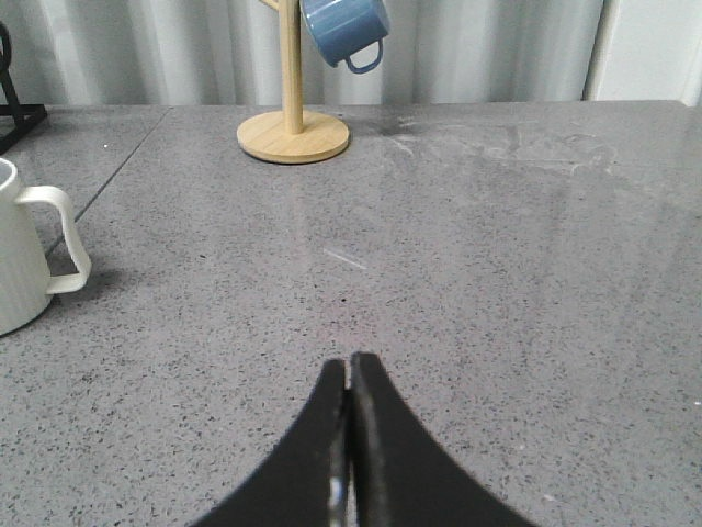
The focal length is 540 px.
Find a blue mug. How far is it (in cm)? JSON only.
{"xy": [344, 26], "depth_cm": 52.0}
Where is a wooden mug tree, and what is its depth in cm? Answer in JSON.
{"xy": [293, 136], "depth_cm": 59.9}
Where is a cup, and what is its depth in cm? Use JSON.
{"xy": [27, 284], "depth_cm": 35.2}
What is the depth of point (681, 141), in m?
0.612
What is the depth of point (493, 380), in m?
0.319
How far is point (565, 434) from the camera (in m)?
0.288
